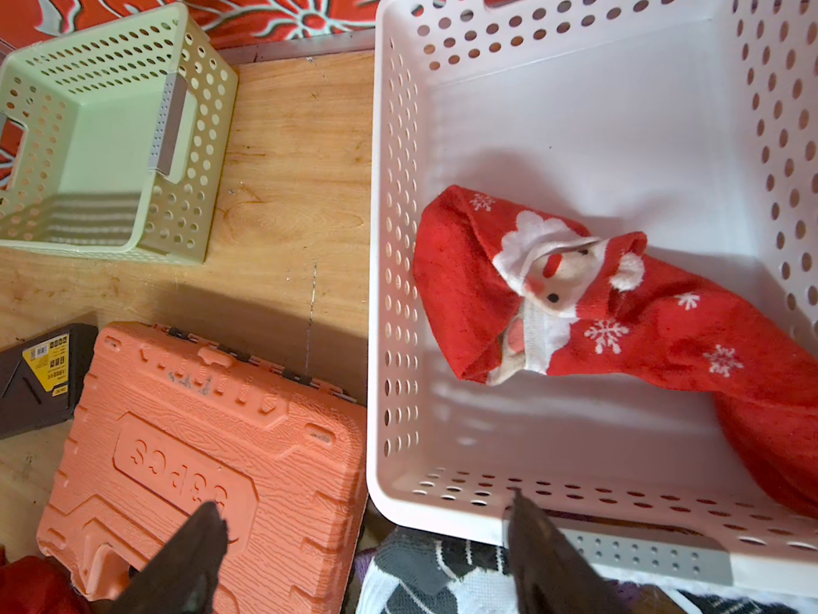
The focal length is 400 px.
Q: Please report the distance between the fingertips and the white basket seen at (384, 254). [centimeters] Round it. Return JSON.
A: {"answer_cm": 16}
